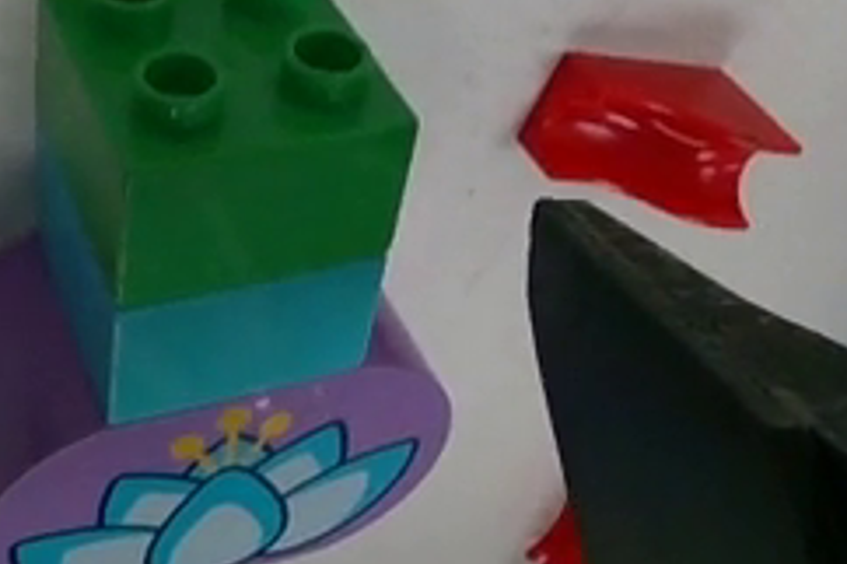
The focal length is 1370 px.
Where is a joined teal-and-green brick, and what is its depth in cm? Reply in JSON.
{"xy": [229, 131], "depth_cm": 13.6}
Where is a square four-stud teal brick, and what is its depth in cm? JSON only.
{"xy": [236, 341], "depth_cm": 15.0}
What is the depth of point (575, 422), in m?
0.13
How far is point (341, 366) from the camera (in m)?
0.16
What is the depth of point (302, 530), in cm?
18.0
